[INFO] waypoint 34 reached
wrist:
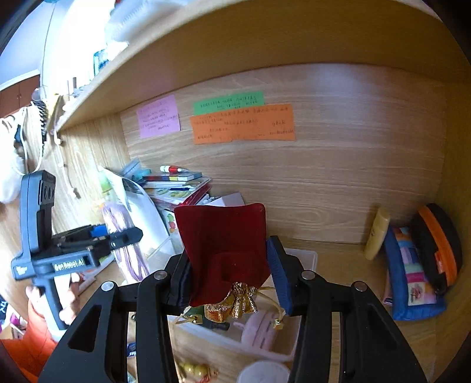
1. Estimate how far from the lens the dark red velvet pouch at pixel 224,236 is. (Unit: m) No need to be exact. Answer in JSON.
{"estimate_m": 0.11}
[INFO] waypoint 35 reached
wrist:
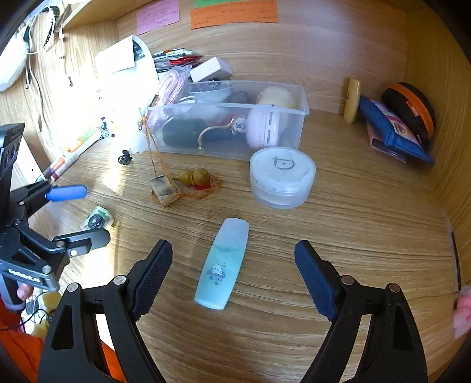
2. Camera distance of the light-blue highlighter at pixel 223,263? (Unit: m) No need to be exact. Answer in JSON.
{"estimate_m": 0.12}
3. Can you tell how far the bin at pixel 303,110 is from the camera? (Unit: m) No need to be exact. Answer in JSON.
{"estimate_m": 0.16}
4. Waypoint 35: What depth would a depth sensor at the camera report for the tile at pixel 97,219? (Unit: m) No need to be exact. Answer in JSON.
{"estimate_m": 0.15}
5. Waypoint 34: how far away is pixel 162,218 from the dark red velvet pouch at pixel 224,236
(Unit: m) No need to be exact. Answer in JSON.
{"estimate_m": 0.29}
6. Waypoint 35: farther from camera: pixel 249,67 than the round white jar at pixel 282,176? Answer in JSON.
{"estimate": true}
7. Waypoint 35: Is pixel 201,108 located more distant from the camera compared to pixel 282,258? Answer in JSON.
{"estimate": true}
